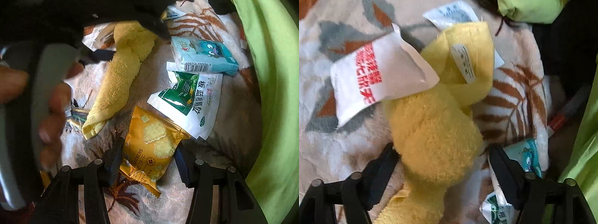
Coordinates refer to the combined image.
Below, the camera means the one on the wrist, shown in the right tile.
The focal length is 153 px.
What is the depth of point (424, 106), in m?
0.081
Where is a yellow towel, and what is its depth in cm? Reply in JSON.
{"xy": [436, 130], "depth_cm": 7.8}
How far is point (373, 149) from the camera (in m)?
0.107
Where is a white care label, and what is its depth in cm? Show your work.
Location: (464, 63)
Endpoints: (456, 43), (469, 83)
Size in the image = √((469 - 456)² + (83 - 43)²) = 42 px
Actual size ≈ 3.4 cm
Depth = focal length × actual size / size in the image = 153 × 3.4 / 42 = 12.4 cm
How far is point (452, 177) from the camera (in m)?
0.077
